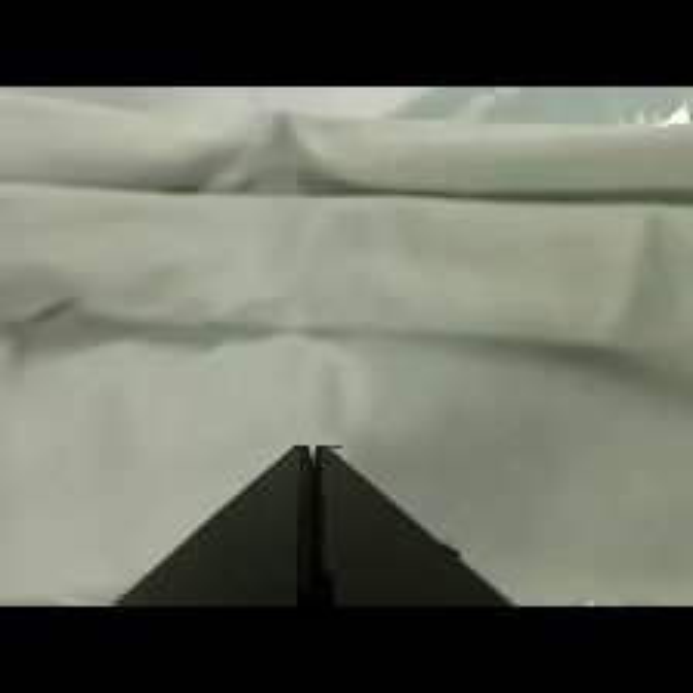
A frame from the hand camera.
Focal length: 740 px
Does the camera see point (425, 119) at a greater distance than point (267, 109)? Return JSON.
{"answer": true}
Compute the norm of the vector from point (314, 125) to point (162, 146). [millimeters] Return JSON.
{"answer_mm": 67}
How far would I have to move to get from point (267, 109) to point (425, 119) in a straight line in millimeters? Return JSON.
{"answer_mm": 84}
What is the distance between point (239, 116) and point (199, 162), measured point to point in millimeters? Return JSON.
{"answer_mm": 24}
